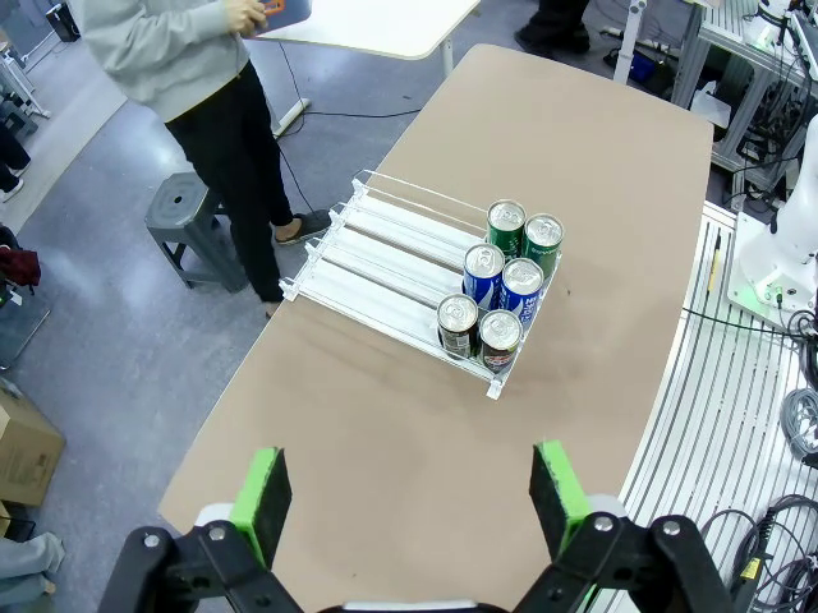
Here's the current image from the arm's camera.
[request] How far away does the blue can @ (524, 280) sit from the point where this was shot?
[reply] 550 millimeters
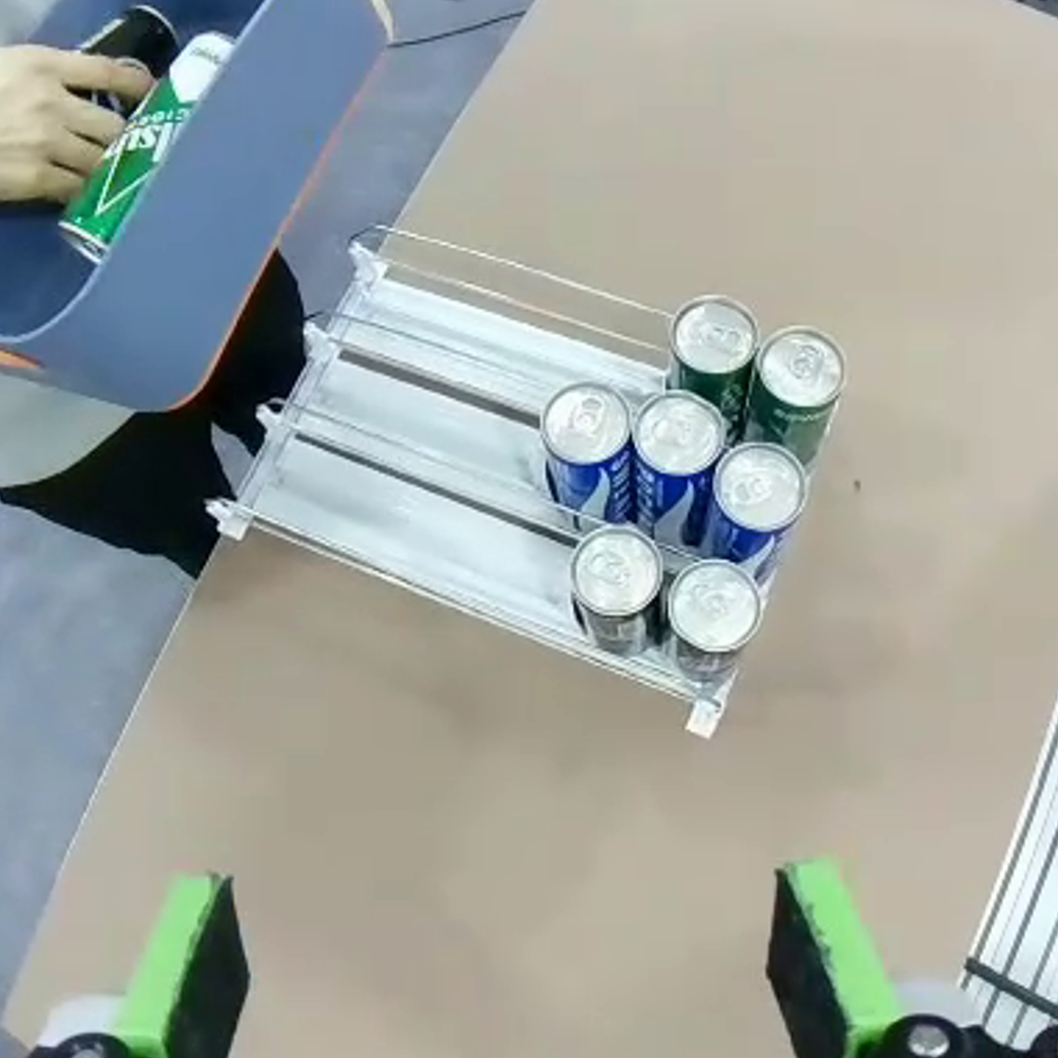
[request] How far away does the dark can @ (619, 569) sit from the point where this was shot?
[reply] 547 millimeters
